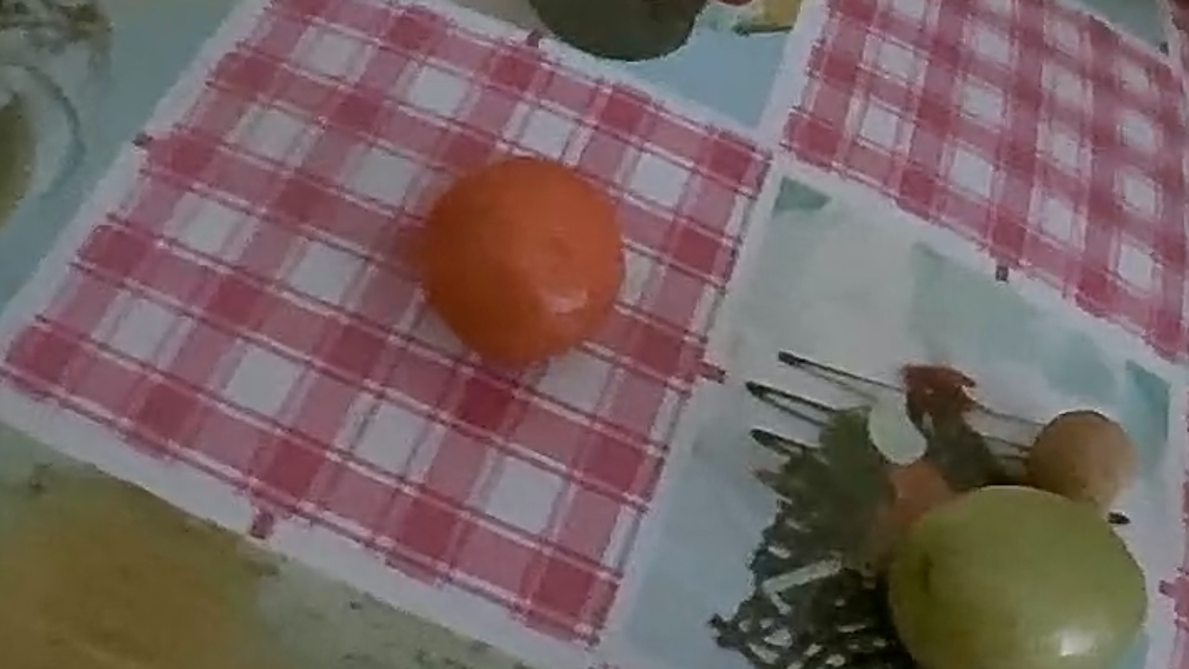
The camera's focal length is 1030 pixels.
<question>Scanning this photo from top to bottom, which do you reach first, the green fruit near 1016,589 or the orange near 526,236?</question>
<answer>the orange</answer>
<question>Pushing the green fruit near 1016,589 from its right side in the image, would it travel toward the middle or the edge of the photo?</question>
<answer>the middle</answer>
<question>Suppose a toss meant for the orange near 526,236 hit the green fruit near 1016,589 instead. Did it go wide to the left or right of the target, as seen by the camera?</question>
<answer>right</answer>
